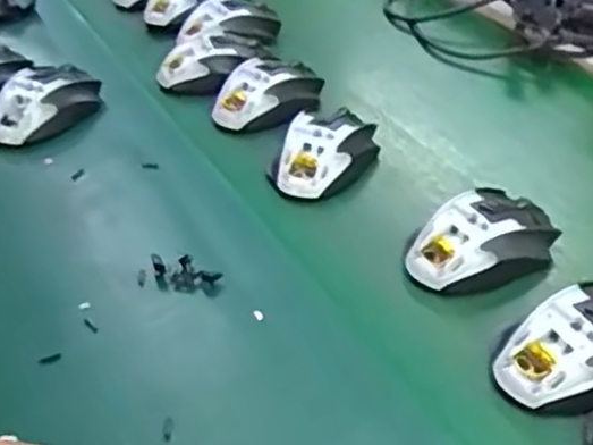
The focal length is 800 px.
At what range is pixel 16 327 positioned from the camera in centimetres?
52.4

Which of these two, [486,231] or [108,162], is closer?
[486,231]

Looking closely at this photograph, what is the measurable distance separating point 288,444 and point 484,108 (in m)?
0.485

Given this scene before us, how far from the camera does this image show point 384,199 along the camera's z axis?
2.173 feet

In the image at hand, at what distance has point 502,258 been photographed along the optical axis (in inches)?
22.10

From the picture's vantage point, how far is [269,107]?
2.419 feet

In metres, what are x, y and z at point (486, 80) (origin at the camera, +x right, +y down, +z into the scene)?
(0.197, -0.147, 0.835)

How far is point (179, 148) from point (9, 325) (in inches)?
9.68

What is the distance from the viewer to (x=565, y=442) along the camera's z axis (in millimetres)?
467

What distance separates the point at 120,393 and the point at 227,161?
10.48 inches

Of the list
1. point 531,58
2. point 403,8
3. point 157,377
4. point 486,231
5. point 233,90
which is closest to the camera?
point 157,377

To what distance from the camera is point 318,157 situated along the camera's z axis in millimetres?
654

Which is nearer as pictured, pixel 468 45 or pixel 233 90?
pixel 233 90

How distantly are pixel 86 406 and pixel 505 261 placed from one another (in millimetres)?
295

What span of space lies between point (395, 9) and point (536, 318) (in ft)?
1.798

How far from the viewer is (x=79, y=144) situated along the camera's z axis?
2.309 feet

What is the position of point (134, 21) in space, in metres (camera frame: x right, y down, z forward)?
(-0.196, -0.243, 0.957)

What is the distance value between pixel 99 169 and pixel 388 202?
244 millimetres

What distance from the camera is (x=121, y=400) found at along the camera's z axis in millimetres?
481

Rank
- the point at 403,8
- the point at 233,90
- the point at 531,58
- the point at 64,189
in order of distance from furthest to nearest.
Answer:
the point at 403,8 > the point at 531,58 > the point at 233,90 > the point at 64,189

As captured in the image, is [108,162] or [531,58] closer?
[108,162]

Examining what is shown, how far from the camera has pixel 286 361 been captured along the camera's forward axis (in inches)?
19.86

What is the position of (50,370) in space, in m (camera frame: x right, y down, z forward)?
(-0.156, 0.094, 0.501)
